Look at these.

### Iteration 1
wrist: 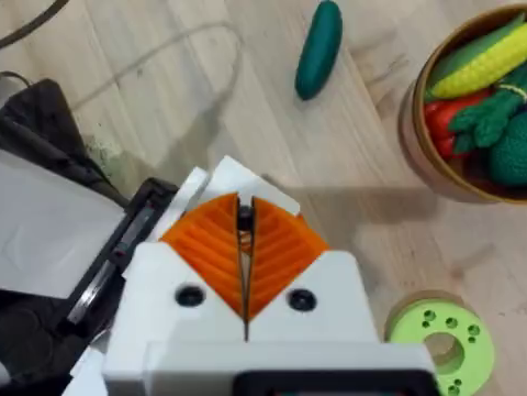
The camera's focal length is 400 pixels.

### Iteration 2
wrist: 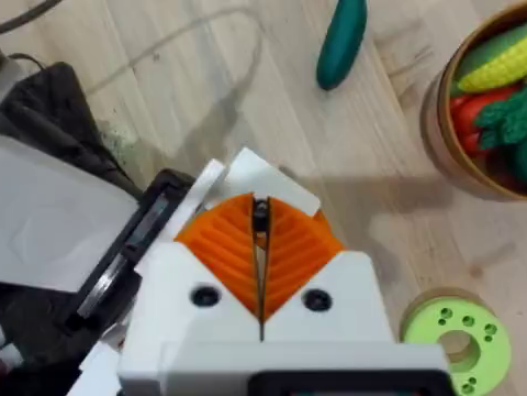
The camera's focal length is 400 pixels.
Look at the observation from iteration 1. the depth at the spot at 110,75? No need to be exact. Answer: roughly 414 mm
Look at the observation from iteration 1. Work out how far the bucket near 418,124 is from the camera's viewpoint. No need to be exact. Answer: roughly 305 mm
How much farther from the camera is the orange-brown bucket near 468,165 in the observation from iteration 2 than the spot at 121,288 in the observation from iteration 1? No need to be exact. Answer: 59 mm
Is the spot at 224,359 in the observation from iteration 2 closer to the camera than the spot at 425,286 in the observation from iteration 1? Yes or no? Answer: yes
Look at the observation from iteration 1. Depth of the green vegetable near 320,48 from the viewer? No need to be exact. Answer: roughly 363 mm
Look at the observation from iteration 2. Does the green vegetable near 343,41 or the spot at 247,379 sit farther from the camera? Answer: the green vegetable near 343,41
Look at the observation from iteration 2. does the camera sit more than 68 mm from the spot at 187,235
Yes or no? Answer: yes
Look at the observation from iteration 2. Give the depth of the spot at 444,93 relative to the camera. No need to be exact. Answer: roughly 286 mm
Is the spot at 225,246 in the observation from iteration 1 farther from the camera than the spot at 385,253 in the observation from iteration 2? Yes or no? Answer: no
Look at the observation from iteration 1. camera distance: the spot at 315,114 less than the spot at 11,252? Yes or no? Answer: no
